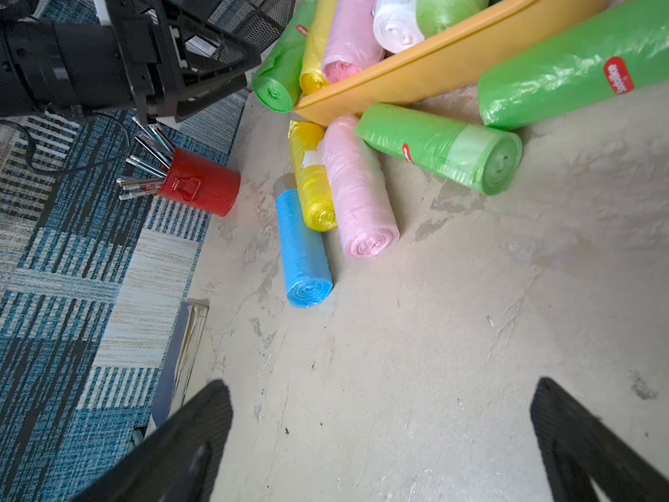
How wide is the blue roll at pixel (306, 262) where the fingers would close on it? Say it as you would aloud.
four centimetres
Does the blue roll at pixel (306, 262) or the white roll at pixel (398, 34) sit farther from the camera?
the blue roll
how big is the blue roll at pixel (306, 262) lengthwise
Say it as you would aloud.
thirteen centimetres
For the log: distance between the white roll at pixel (398, 34) and the blue roll at pixel (306, 262)? Say it as you would aloud.
twenty-one centimetres
